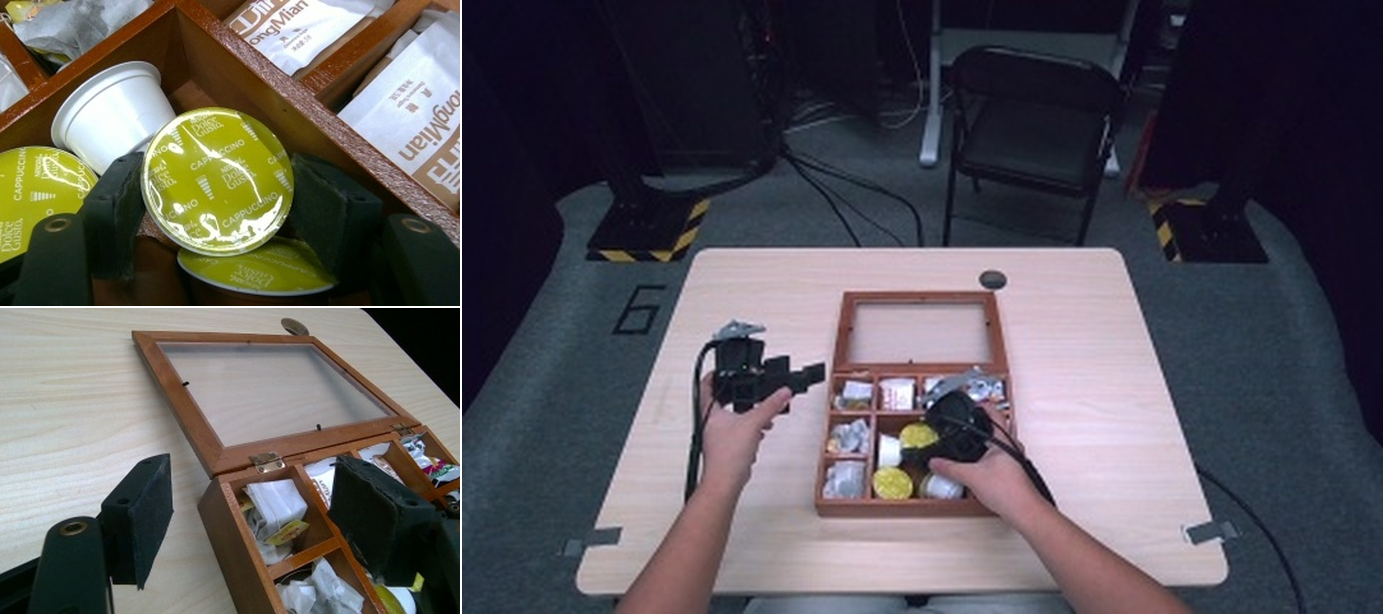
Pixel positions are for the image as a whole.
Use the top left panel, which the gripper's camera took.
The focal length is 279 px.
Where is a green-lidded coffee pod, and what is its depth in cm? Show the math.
Pixel: (218, 177)
Endpoints: (141, 181), (293, 181)
Size in pixels = 293 - 141 = 152 px
Actual size ≈ 4.6 cm
Depth = focal length × actual size / size in pixels = 279 × 4.6 / 152 = 8.4 cm
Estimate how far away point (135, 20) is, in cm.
10.8
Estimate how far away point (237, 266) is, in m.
0.08
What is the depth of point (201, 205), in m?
0.08
